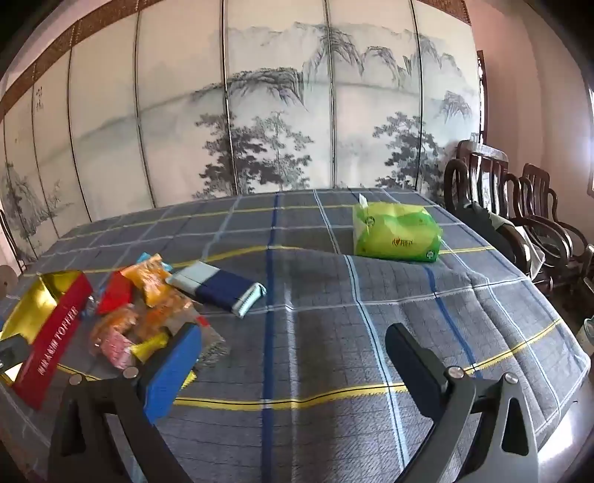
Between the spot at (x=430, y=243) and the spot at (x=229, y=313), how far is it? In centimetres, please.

28.5 cm

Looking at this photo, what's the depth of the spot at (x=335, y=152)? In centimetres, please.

104.1 cm

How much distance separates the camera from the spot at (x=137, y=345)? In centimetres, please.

17.5 cm

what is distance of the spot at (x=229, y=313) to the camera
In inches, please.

9.6 in

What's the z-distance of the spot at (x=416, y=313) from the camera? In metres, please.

0.225 m

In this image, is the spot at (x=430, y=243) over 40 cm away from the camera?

no

